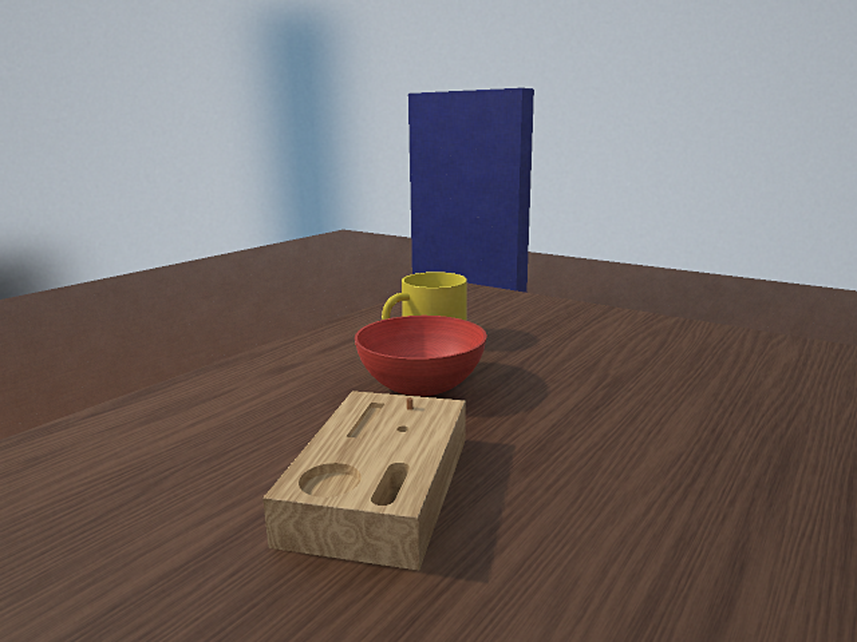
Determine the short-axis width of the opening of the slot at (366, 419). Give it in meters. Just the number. 0.013
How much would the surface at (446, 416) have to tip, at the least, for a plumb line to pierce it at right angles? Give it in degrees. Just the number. 0
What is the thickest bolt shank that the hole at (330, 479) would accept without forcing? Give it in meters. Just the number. 0.042
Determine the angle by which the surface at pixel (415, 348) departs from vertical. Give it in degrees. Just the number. 36
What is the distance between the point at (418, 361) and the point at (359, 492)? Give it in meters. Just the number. 0.196
